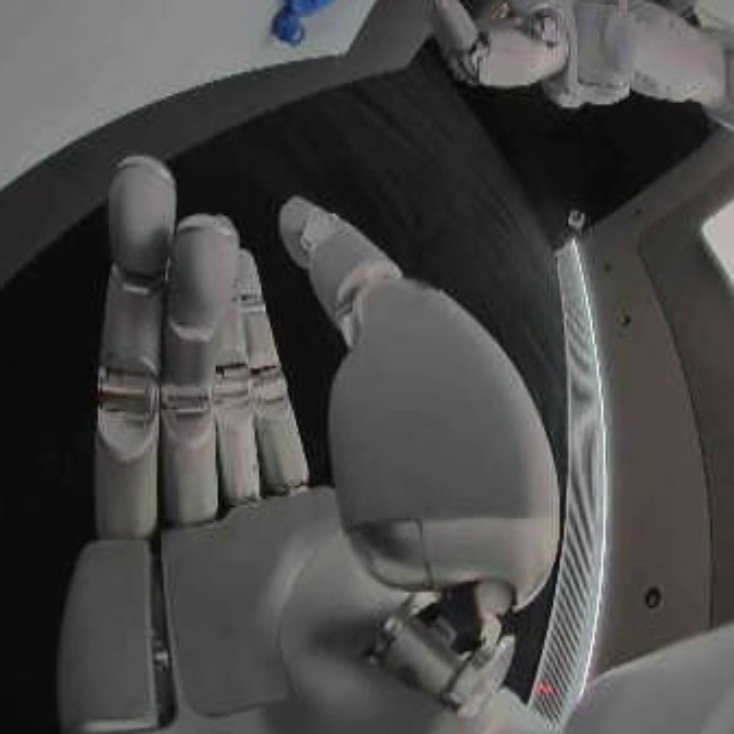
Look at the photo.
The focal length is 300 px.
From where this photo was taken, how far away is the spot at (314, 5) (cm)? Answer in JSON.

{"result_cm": 13.9}

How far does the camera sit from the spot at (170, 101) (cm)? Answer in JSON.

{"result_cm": 13.5}

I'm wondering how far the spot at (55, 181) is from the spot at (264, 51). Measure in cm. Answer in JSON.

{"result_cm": 17.3}

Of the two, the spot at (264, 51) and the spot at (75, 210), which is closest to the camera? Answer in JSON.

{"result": "spot at (75, 210)"}

